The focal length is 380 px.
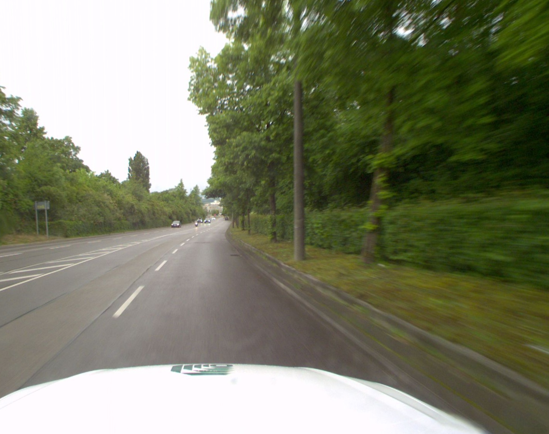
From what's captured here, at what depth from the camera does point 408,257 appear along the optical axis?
7.90 meters

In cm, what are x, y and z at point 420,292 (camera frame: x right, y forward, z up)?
(197, 593, -106)

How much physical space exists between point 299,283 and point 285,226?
967cm

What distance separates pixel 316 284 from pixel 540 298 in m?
3.56

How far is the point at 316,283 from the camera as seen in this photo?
775cm

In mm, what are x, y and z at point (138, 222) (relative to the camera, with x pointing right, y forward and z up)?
(-20782, 54380, -786)

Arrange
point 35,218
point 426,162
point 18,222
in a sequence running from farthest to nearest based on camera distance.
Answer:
point 35,218 > point 18,222 > point 426,162

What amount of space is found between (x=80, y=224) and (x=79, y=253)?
1902 centimetres

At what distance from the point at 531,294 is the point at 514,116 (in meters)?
8.68

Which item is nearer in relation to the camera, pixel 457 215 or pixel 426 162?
pixel 457 215

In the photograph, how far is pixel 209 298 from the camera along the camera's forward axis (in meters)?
7.29

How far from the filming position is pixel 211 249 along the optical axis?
20188mm

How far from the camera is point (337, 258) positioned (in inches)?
399

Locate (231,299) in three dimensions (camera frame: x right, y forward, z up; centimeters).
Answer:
(-89, 729, -157)

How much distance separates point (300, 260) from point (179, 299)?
14.2 ft

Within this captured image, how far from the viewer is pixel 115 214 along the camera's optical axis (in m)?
45.7

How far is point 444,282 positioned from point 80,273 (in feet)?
29.9

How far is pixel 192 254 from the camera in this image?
671 inches

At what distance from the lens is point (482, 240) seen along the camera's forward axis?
5.96 m

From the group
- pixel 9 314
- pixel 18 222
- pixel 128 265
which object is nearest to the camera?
pixel 9 314

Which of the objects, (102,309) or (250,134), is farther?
(250,134)

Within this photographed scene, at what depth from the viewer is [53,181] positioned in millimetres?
30809
